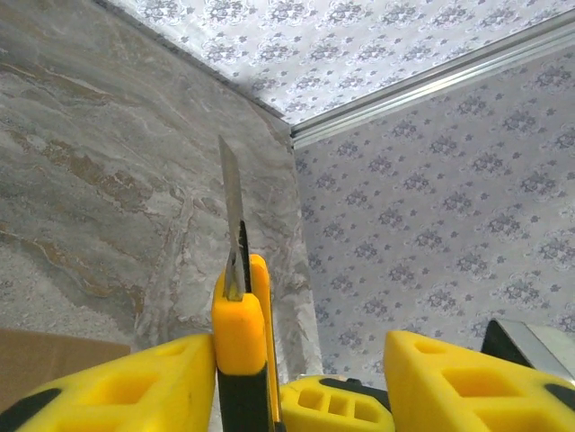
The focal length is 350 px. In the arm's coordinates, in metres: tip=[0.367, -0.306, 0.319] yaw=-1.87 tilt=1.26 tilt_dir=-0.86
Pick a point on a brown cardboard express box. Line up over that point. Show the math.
Brown cardboard express box: at (34, 359)
Where the gripper would land: (38, 368)
Offset right in the image: about -0.002 m
Offset up in the image: about 0.004 m
Image right, in the arm's axes = (cos(yaw), sin(yaw)) = (cos(-1.87), sin(-1.87)) = (-0.295, -0.956)
Image up, in the arm's axes = (-sin(yaw), cos(yaw)) = (0.956, -0.295)
Move = offset right * image right + offset up * image up = -0.002 * (-0.295, -0.956) + 0.004 * (0.956, -0.295) = (0.004, 0.001) m
New position = tip + move = (0.367, -0.306) + (0.004, 0.001) = (0.371, -0.305) m
Length of the move = sqrt(0.004^2 + 0.001^2) = 0.004 m
Lined up before moving (within 0.02 m)? 0.004 < 0.02, so yes
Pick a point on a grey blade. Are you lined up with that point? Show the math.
Grey blade: at (238, 260)
Where the gripper would land: (38, 368)
Offset right in the image: about -0.022 m (as if seen from straight overhead; perspective puts the point's pixel right of the landing spot)
Offset up in the image: about 0.018 m
Image right, in the arm's axes = (cos(yaw), sin(yaw)) = (cos(-1.87), sin(-1.87)) = (-0.295, -0.956)
Image up, in the arm's axes = (-sin(yaw), cos(yaw)) = (0.956, -0.295)
Move = offset right * image right + offset up * image up = -0.022 * (-0.295, -0.956) + 0.018 * (0.956, -0.295) = (0.024, 0.016) m
New position = tip + move = (0.367, -0.306) + (0.024, 0.016) = (0.391, -0.290) m
Length of the move = sqrt(0.024^2 + 0.016^2) = 0.029 m
Lined up (within 0.02 m)? 0.029 >= 0.02, so no
